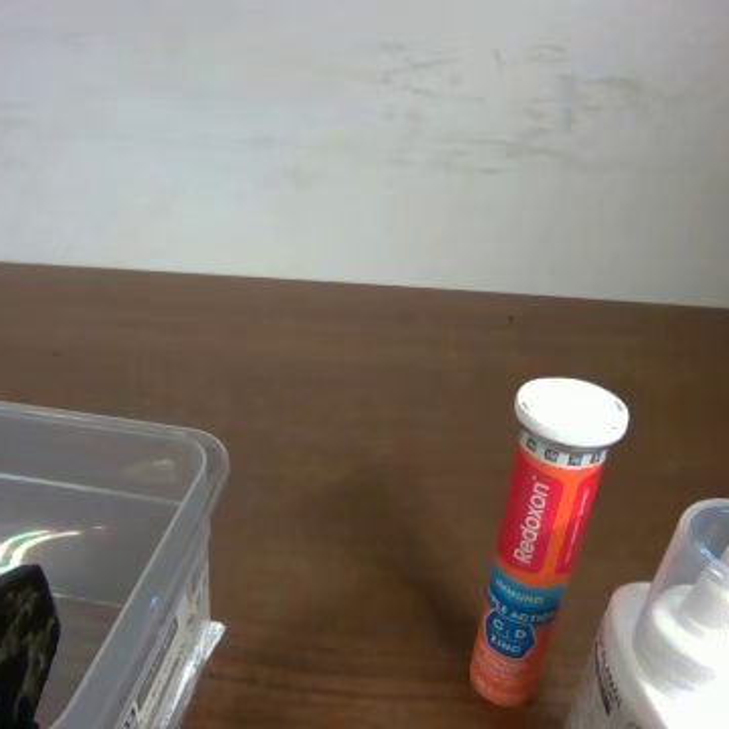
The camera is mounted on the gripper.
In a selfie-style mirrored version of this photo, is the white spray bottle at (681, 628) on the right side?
No
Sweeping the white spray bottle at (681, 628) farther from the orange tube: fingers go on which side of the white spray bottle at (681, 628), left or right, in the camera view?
Left
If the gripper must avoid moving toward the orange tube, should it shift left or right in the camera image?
Left
